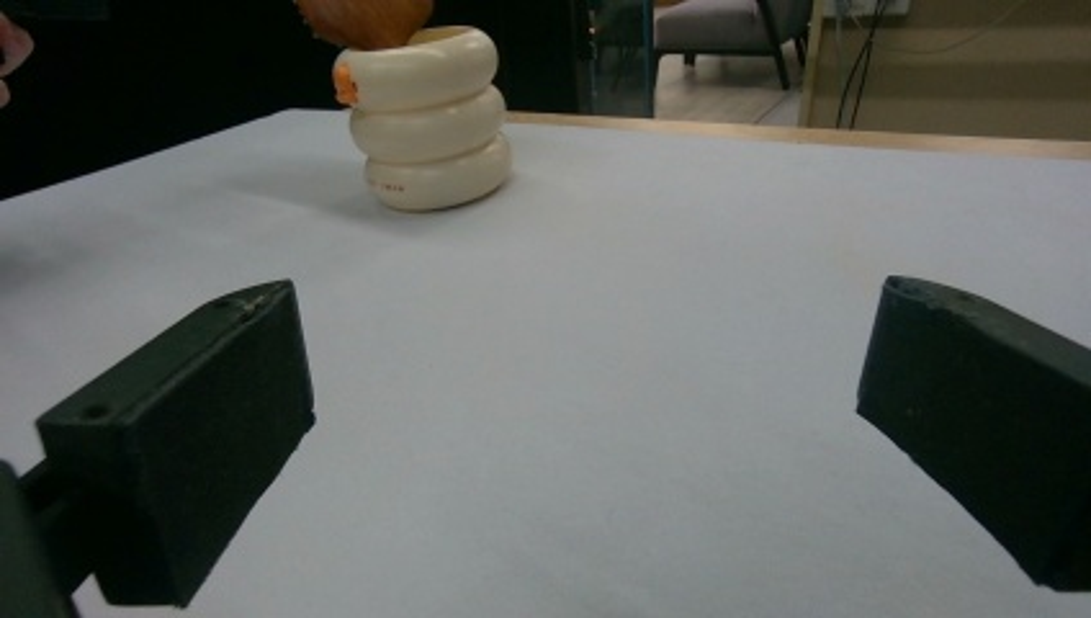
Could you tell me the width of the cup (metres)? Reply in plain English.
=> Something like 0.098m.
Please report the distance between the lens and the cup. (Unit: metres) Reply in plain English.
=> I'd estimate 0.335m.
